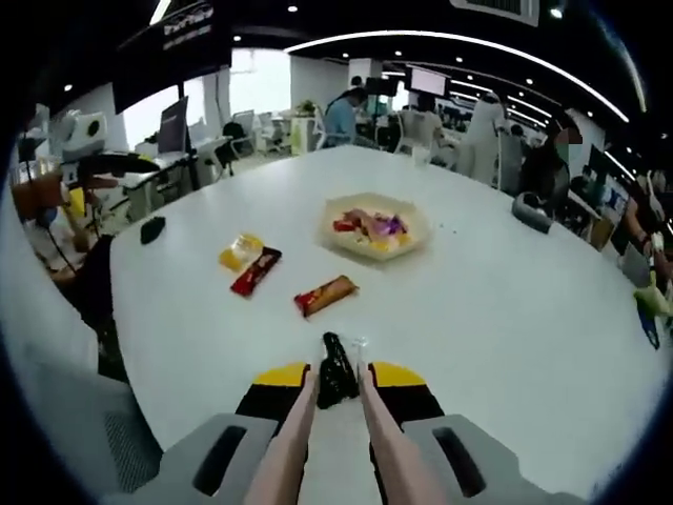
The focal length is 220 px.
### How far back from the lens is point 355,424 in metres?
0.153 meters

### What's the z-distance of point 174,374 from the camera in metres?
0.160 meters

### Tell which is farther away: point 498,257 or point 161,347.
point 498,257

### Depth estimate for point 251,332, please. Give it in metres.
0.208 meters

### How far does point 273,287 lie from the point of view of this shot in metres?
0.251 meters

### distance camera point 243,185
Give it in metres.
0.420 meters

